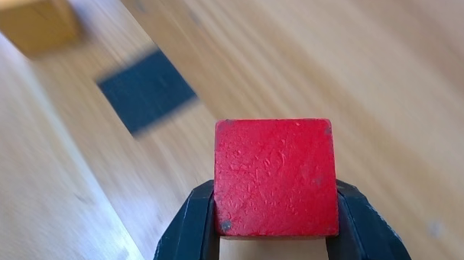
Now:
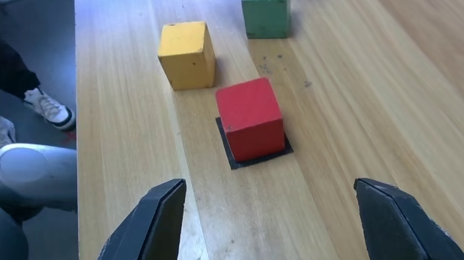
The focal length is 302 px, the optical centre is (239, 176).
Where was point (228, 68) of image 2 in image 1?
[91, 15]
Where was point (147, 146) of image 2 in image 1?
[13, 138]
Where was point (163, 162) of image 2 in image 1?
[43, 151]
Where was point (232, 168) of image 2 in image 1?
[134, 136]
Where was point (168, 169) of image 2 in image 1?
[54, 160]
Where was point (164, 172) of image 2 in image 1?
[49, 164]
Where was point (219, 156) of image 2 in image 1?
[114, 126]
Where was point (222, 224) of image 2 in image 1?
[141, 204]
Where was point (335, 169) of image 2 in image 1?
[251, 106]
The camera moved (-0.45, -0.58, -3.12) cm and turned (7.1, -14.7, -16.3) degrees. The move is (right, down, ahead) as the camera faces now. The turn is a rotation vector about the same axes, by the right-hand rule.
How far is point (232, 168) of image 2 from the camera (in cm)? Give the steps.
Same point in image 1: (134, 136)
Lens distortion: small
Without the rotation = (134, 136) rotated by (-7.1, 14.7, 16.3) degrees = (224, 159)
Parallax in y = 159 - 168 = -9 px, too small to triangulate
Depth by eye: about 23.4 cm
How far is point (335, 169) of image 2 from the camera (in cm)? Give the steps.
Same point in image 1: (251, 106)
Lens distortion: small
Without the rotation = (251, 106) rotated by (-7.1, 14.7, 16.3) degrees = (344, 159)
Parallax in y = 159 - 169 = -10 px
Pixels from centre = 159 - 176 = -17 px
Depth = (focal length * move down - pixels from centre * move ahead) / parallax = (302 * (-0.58) - (-17) * (-3.12)) / (-10) = (-175.16 - 53.04) / (-10) = -228.2 / (-10) = 22.8 cm
